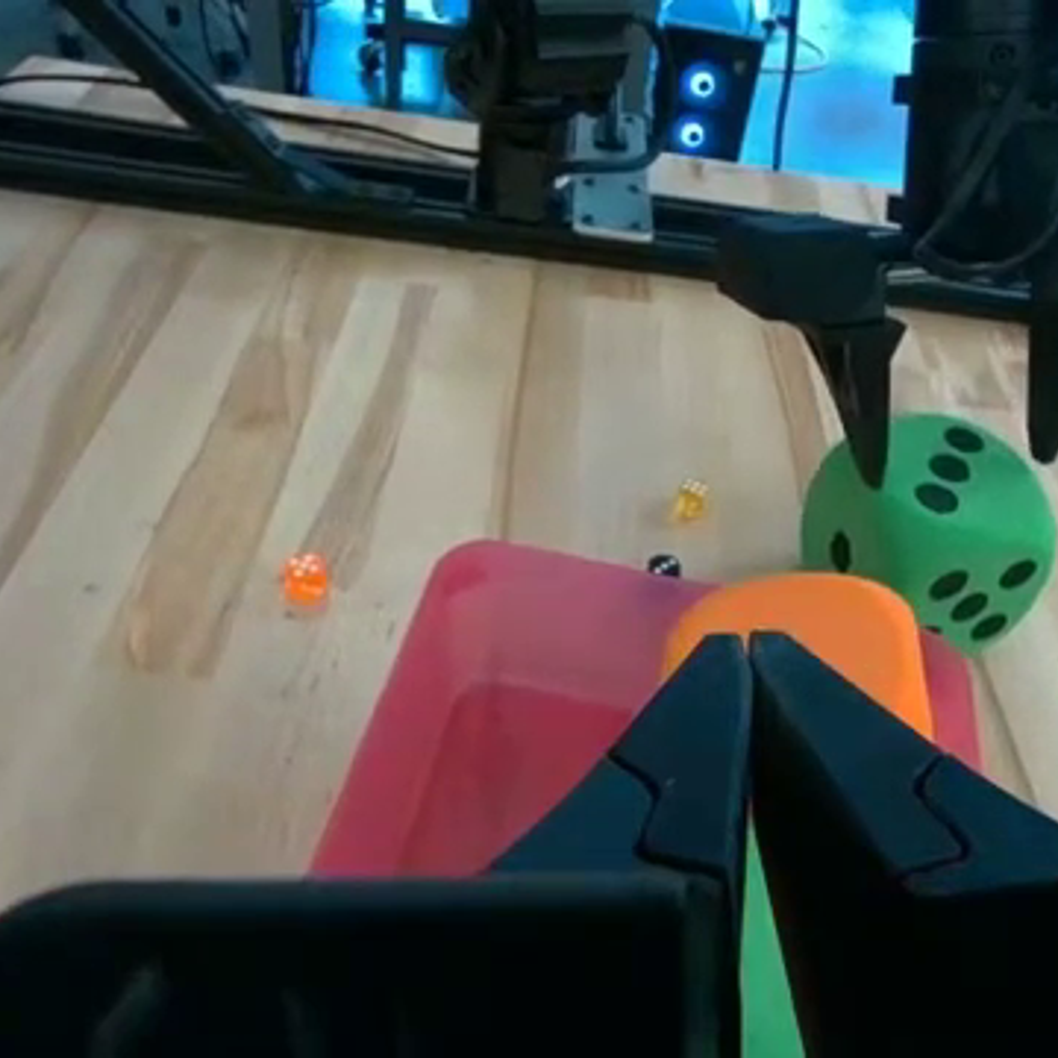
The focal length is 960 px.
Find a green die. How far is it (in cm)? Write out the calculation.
Position in the image: (950, 533)
Edge pixels: (823, 460), (1046, 578)
Size in pixels = sqrt((1046 - 823)^2 + (578 - 460)^2) = 252 px
Real size: about 10.1 cm
Depth = focal length * real size / size in pixels = 960 * 10.1 / 252 = 38.5 cm
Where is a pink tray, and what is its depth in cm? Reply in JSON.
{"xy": [524, 671], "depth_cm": 37.1}
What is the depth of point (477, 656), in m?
0.366
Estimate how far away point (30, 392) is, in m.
0.438
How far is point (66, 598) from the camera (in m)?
0.361
